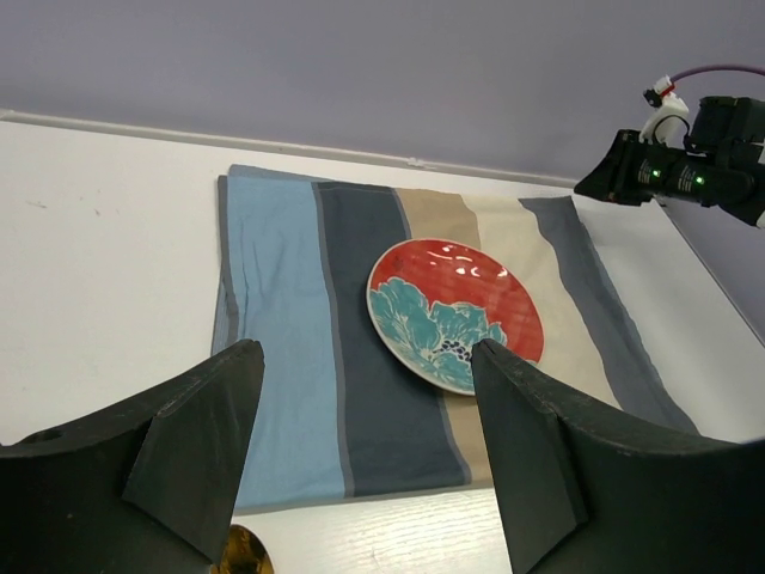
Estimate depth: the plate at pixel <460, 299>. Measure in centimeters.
56.7
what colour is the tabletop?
white
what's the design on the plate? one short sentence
It has a large teal flower on a red background.
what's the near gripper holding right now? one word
nothing
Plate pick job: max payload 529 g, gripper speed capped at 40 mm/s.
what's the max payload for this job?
529 g
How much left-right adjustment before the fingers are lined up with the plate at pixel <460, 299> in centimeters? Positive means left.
-9.7
